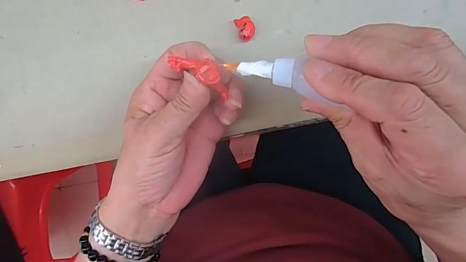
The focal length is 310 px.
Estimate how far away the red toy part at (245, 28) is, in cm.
26.2
